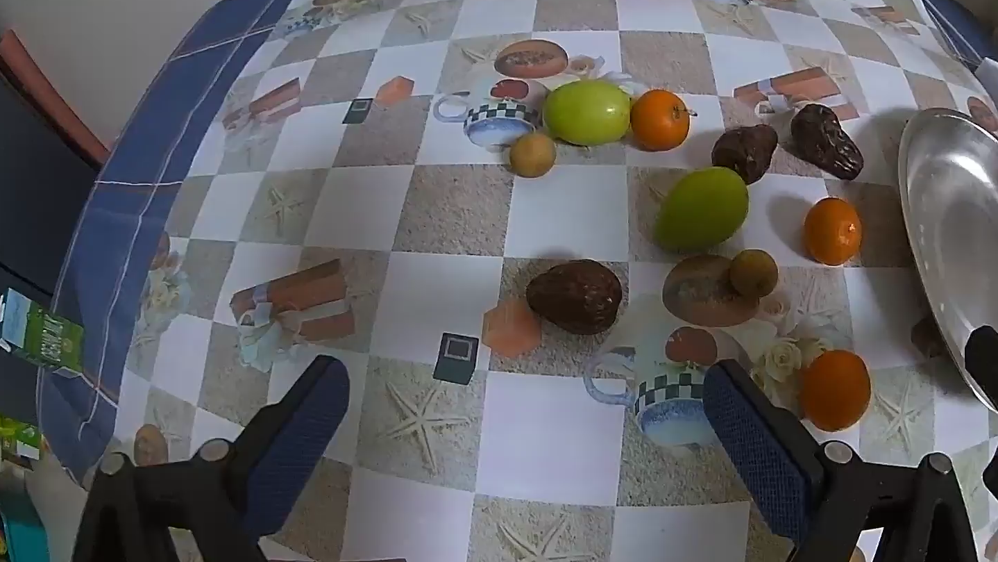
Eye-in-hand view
Operator: Do you know how wide the green apple near [586, 113] is (meters)?
Robot: 0.048 meters
Operator: How wide is the wrinkled dark brown fruit near [578, 295], for grasping purposes (meters)?
Robot: 0.042 meters
Operator: Between the mandarin near [836, 380] and the wrinkled dark brown fruit near [578, 295], how far is it (meters)?
Robot: 0.127 meters
